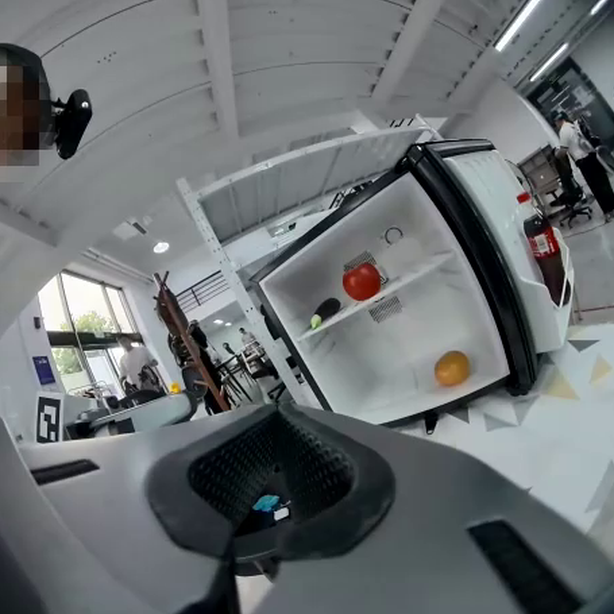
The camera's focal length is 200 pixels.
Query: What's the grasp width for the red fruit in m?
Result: 0.073 metres.
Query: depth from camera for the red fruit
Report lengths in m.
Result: 0.387 metres.
